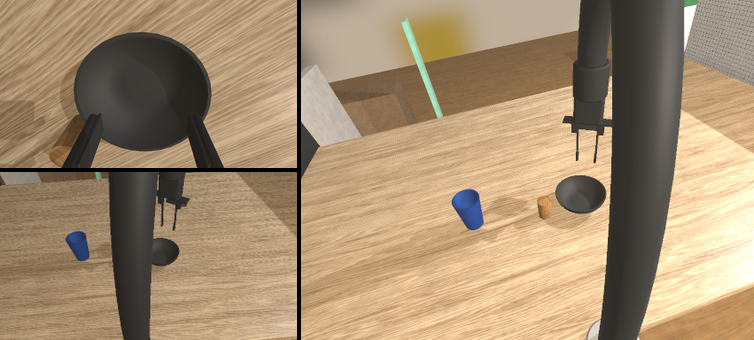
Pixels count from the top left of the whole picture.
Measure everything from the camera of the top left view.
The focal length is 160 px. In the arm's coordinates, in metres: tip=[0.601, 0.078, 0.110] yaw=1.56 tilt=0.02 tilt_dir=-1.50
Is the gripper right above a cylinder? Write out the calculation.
Cylinder: at (66, 141)
Where the gripper would land: (149, 55)
Error right in the picture ~ -0.082 m
Error up in the picture ~ -0.078 m
Picture right, in the arm's axes = (cos(yaw), sin(yaw)) = (cos(1.56), sin(1.56)) = (0.011, 1.000)
Picture up, in the arm's axes = (-sin(yaw), cos(yaw)) = (-1.000, 0.011)
Move = error right * picture right + error up * picture up = -0.082 * (0.011, 1.000) + (-0.078) * (-1.000, 0.011) = (0.077, -0.083) m
New position = tip + move = (0.601, 0.078) + (0.077, -0.083) = (0.678, -0.005) m
Length of the move = sqrt(0.077**2 + (-0.083)**2) = 0.113 m
Lined up (within 0.02 m)? 0.113 >= 0.02, so no
